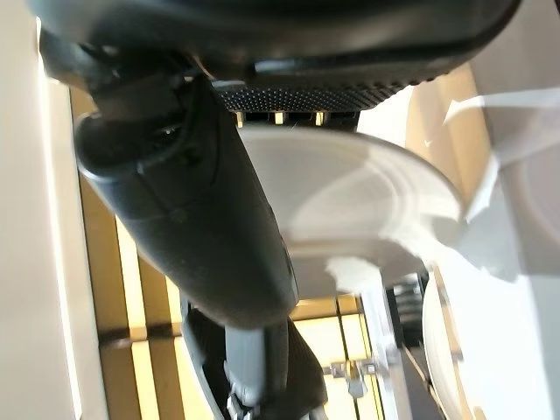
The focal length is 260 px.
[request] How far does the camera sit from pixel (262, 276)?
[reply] 7.2 centimetres.
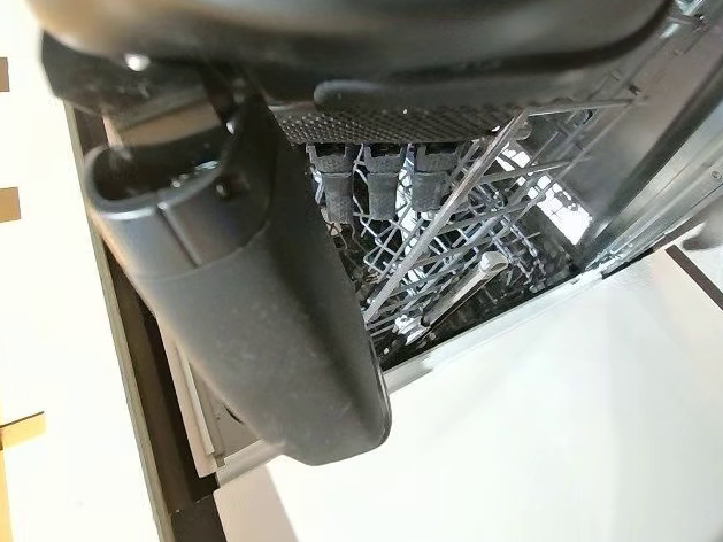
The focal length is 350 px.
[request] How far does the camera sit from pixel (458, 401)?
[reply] 34.6 centimetres.
